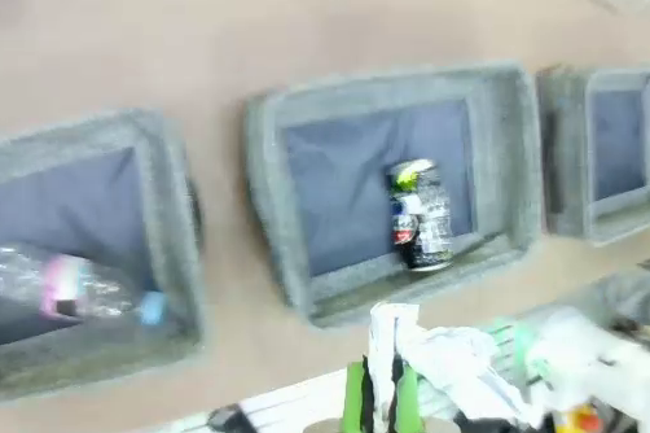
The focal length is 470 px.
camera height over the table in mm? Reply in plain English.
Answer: The lens's height over the table is 457 mm.
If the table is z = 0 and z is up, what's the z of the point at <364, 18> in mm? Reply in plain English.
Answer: The point at <364, 18> is 0 mm above the table.
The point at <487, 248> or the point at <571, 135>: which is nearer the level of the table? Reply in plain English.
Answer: Of the point at <487, 248> and the point at <571, 135>, the point at <487, 248> is lower.
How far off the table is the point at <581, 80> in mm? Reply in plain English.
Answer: Relative to the table, the height of the point at <581, 80> is 79 mm.
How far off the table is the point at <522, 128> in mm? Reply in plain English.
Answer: The point at <522, 128> is 66 mm above the table.
